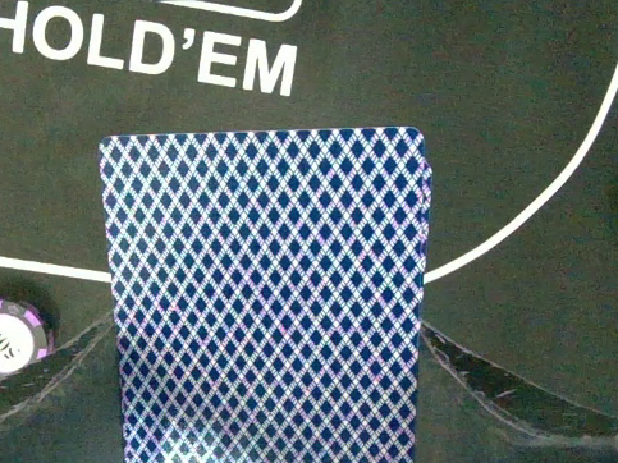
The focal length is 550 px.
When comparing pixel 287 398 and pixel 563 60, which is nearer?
pixel 287 398

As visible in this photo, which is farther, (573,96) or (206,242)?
(573,96)

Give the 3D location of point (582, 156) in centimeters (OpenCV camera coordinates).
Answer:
(12.7, -3.5, 26.9)

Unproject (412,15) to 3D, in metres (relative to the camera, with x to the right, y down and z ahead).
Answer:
(0.045, -0.096, 0.252)

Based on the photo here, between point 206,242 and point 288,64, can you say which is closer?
point 206,242

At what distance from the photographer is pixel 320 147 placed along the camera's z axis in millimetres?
107

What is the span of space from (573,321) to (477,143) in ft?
0.33

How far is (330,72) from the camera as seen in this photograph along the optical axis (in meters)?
0.25

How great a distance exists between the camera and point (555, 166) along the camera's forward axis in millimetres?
268

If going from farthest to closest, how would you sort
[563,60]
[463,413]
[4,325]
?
[563,60] → [4,325] → [463,413]

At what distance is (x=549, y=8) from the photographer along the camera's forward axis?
25.9 cm

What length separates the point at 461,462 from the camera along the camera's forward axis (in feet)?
0.28

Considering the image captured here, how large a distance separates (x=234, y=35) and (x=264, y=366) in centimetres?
17.6

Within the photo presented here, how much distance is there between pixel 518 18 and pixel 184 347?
0.22m

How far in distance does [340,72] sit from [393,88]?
25 millimetres

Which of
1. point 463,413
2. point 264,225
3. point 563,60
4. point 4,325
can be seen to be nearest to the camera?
point 463,413

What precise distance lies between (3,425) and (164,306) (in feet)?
0.15

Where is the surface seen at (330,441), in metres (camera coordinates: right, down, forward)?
(0.004, 0.043, 0.113)

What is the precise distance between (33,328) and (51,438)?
0.588ft

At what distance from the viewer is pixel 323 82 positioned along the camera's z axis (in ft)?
0.82

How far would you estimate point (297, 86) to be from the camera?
249mm

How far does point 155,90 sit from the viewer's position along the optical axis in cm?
24.2

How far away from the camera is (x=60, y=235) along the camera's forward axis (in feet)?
0.80
